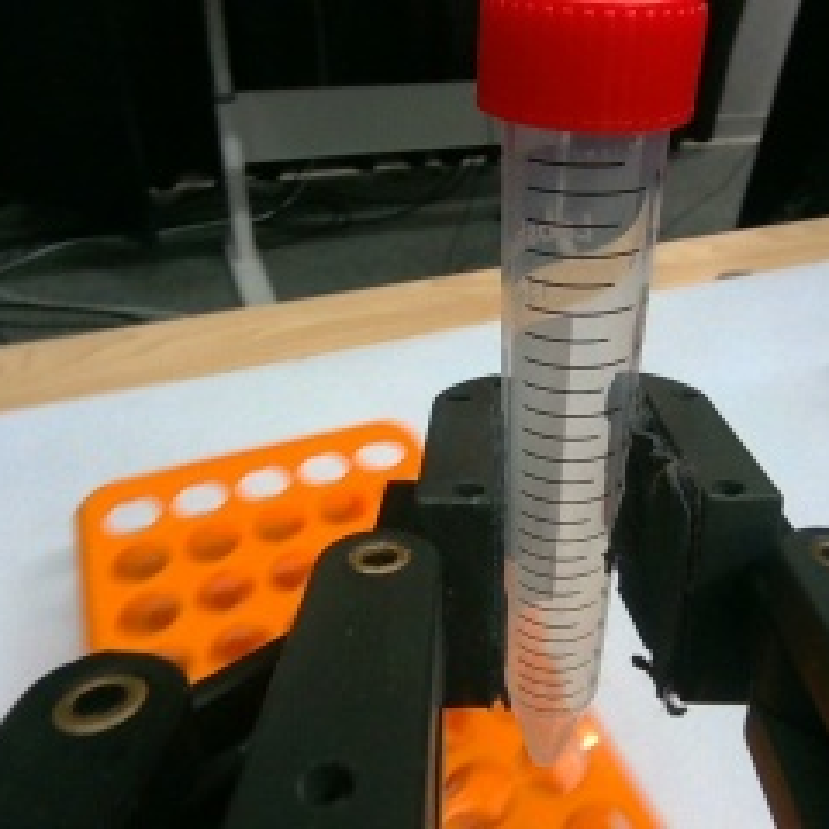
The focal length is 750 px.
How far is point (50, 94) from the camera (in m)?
1.454
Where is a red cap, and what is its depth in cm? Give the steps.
Pixel: (588, 60)
Edge pixels: (478, 67), (699, 67)
Apparent span = 699 − 478 = 221 px
Actual span ≈ 1.9 cm
Depth = focal length × actual span / apparent span = 750 × 1.9 / 221 = 6.4 cm
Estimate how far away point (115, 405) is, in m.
0.373
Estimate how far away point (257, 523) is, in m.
0.260
